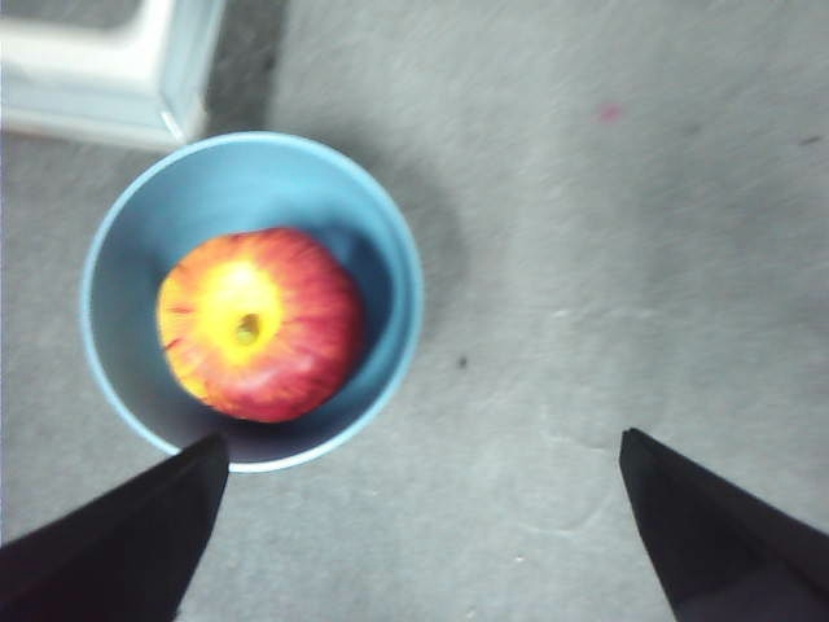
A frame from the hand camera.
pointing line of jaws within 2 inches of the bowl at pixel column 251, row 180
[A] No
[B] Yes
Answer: [A]
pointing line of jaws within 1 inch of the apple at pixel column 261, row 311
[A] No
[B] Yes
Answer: [A]
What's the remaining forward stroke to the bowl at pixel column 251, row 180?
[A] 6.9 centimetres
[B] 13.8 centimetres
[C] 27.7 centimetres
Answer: [B]
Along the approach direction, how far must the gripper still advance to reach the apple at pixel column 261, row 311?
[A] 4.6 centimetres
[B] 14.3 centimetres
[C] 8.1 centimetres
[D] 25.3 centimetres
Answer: [C]
